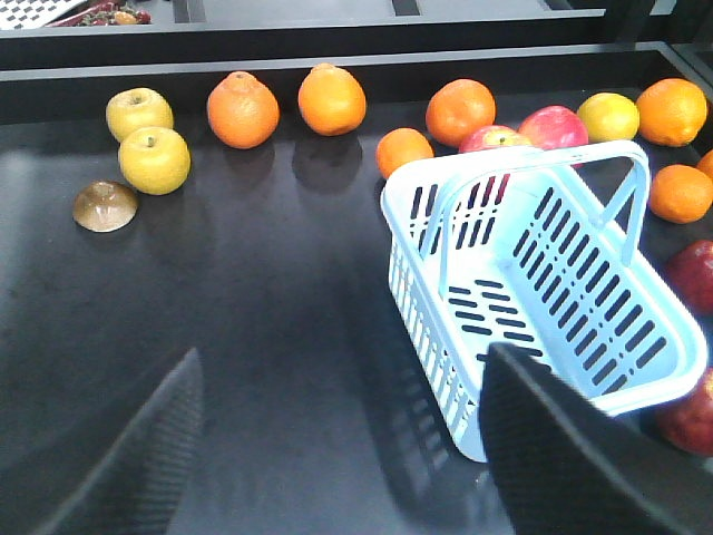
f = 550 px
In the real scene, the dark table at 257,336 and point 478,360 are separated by 219 millimeters, point to point.
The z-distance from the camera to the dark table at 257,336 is 562 millimeters.
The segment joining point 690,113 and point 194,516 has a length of 771 millimeters.
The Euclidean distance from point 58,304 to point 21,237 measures 111 millimeters.
